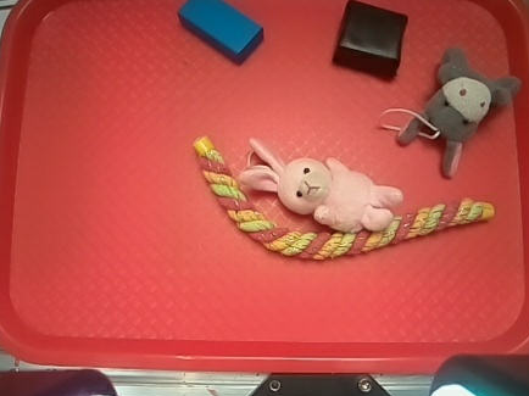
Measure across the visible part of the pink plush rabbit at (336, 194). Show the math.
True size ~ 9.3 cm
Endpoints: (265, 164), (392, 218)
Apparent size = sqrt((392 - 265)**2 + (218 - 164)**2) = 138 px
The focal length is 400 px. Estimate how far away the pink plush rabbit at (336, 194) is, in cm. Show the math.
Distance from the camera = focal length * true size / apparent size = 400 * 9.3 / 138 = 27.0 cm
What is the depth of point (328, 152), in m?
0.293
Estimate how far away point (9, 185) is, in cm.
29.3
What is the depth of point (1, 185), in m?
0.290
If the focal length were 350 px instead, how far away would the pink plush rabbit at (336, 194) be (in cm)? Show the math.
Distance from the camera = focal length * true size / apparent size = 350 * 9.3 / 138 = 23.6 cm
